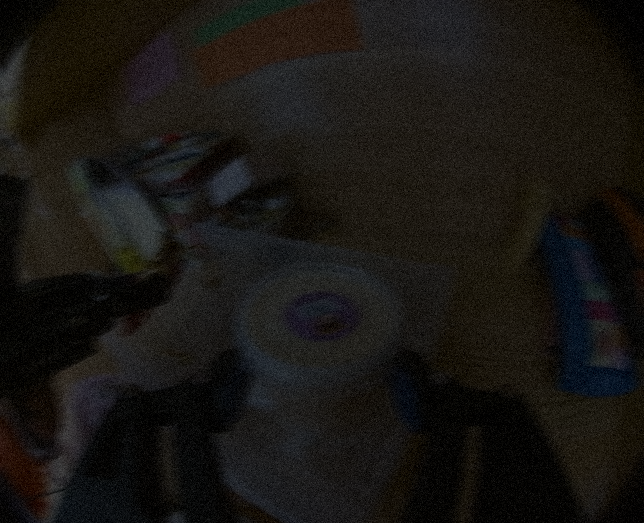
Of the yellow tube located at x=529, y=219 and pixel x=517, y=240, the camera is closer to the yellow tube located at x=529, y=219.
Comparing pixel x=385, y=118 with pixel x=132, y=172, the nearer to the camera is pixel x=385, y=118.
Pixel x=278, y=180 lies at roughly 292 millimetres from the camera.
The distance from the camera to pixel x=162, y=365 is 215 millimetres.
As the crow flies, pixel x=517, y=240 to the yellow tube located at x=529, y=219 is 34 millimetres.
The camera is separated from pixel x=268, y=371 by 79 millimetres.
